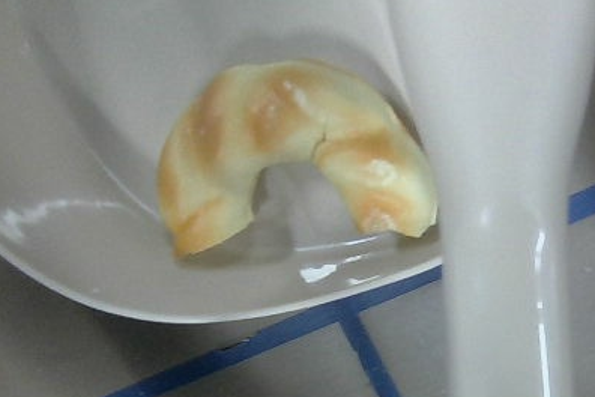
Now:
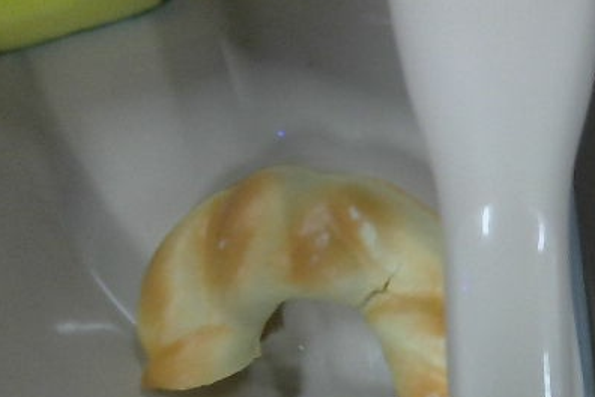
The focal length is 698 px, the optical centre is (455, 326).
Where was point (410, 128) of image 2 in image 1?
[322, 16]
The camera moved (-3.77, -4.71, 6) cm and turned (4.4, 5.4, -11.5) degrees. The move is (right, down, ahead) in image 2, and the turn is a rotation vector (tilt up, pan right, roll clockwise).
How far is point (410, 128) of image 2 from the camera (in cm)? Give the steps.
Match in image 1: (322, 16)
Lens distortion: small
Corrected for the turn = (322, 16) rotated by (-4.4, -5.4, 11.5) degrees = (317, 47)
Parallax in x = 317 - 410 = -93 px
Pixels from centre = 317 - 455 = -138 px
Depth = (focal length * move right - pixels from centre * move ahead) / parallax = (698 * (-3.77) - (-138) * 6) / (-93) = (-2631.46 - (-828)) / (-93) = -1803.46 / (-93) = 19.4 cm
